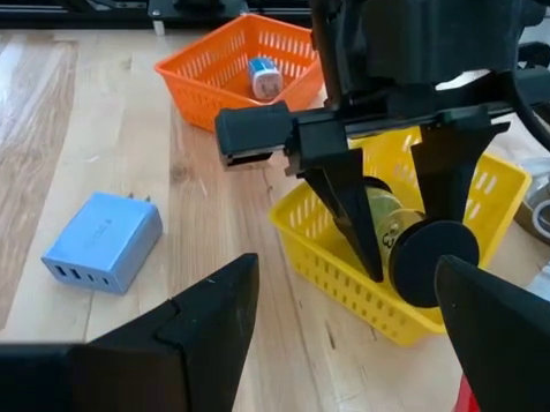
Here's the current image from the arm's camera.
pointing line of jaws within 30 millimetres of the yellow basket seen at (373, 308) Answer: No
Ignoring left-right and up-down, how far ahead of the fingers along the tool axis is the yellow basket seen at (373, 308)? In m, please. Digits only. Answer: 0.079
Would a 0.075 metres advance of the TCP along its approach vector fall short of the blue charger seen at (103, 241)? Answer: Yes
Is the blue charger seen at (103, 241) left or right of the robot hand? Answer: left
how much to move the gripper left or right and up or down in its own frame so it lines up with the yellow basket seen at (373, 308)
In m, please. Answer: right 0.023, down 0.071
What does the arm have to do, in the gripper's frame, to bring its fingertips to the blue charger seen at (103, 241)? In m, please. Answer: left 0.136, down 0.042, forward 0.105
